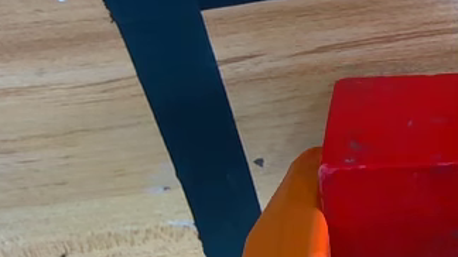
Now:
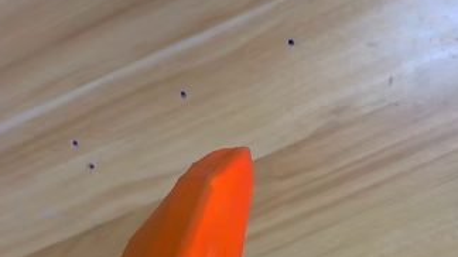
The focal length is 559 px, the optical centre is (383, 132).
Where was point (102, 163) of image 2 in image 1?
out of view
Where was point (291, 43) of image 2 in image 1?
out of view
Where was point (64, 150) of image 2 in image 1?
out of view
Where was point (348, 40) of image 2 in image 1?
out of view
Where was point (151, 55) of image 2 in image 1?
out of view
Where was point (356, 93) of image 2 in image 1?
out of view
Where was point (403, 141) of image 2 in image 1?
out of view
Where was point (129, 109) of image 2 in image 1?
out of view
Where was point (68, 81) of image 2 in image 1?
out of view
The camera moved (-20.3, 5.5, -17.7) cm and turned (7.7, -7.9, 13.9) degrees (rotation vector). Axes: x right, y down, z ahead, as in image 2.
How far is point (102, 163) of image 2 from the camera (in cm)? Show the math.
Same point in image 1: out of view, so can't triangulate
Depth by eye: about 31.8 cm
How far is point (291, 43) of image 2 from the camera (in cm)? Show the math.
Same point in image 1: out of view, so can't triangulate
Depth by eye: about 30.1 cm
